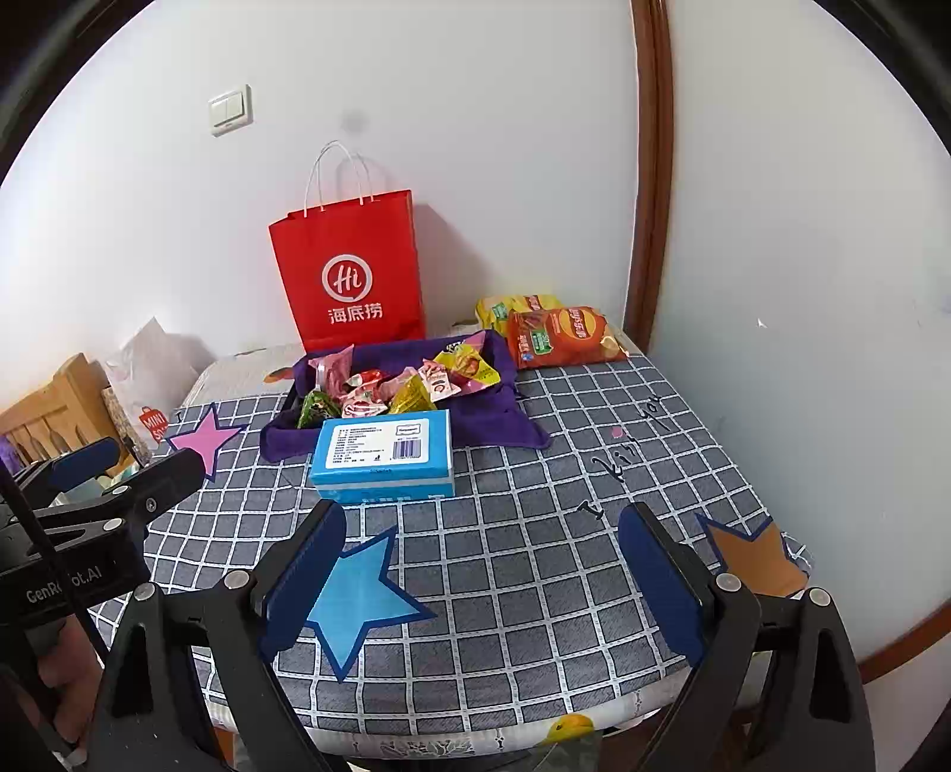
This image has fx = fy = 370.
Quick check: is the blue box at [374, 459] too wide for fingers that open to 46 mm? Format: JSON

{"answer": true}

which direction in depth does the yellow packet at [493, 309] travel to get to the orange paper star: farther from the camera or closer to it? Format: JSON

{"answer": "closer"}

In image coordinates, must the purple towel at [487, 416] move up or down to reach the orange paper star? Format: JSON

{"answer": "down"}

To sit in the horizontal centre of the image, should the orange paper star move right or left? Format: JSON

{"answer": "left"}

